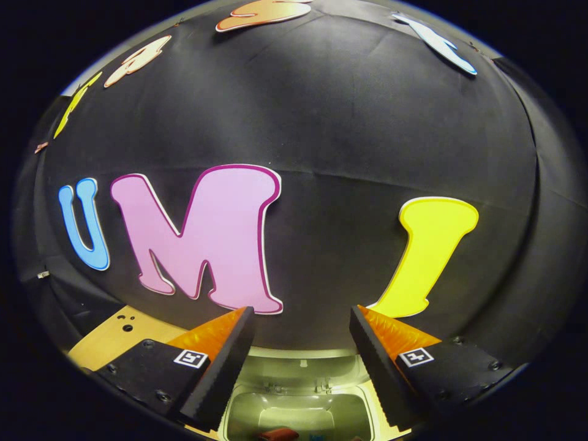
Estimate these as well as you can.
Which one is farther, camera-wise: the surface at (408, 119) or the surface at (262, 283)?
the surface at (262, 283)
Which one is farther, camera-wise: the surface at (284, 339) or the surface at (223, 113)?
the surface at (284, 339)
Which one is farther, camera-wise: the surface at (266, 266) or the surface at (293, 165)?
the surface at (266, 266)
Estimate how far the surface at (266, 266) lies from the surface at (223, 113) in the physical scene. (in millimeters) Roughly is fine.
266 millimeters
